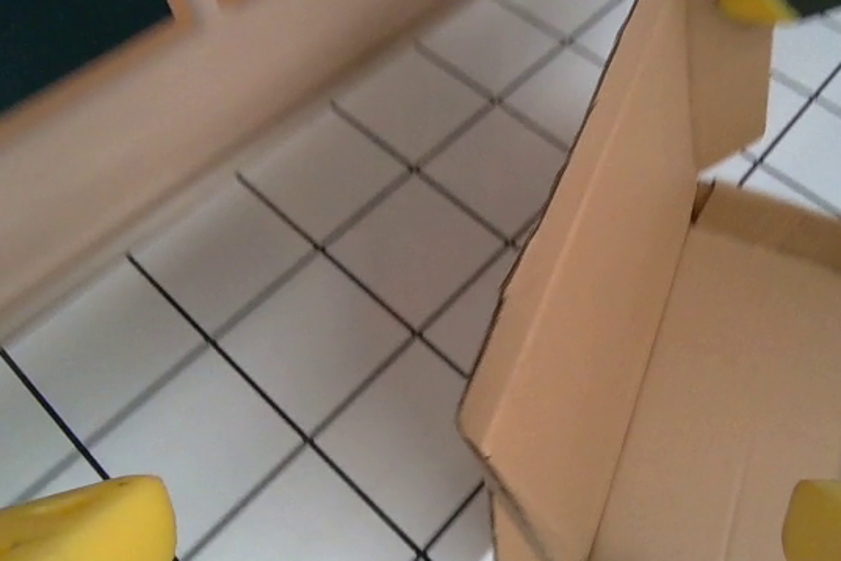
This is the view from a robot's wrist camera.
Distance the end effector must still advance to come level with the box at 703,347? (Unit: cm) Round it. Approximately 30 centimetres
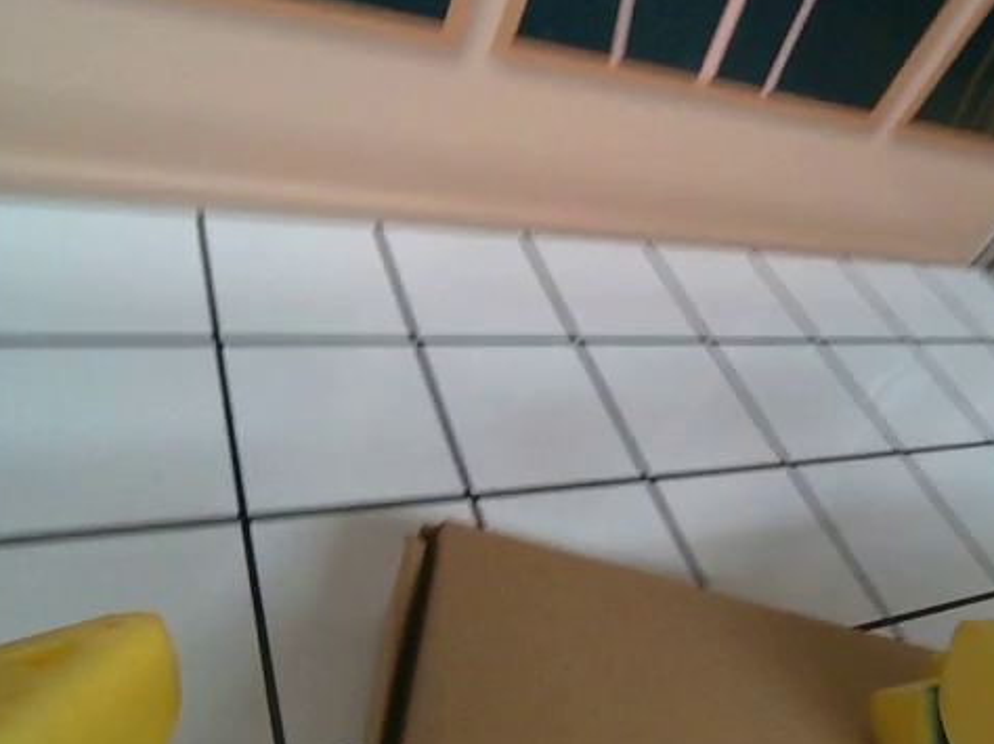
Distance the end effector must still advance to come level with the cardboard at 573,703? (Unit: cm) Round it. Approximately 11 centimetres
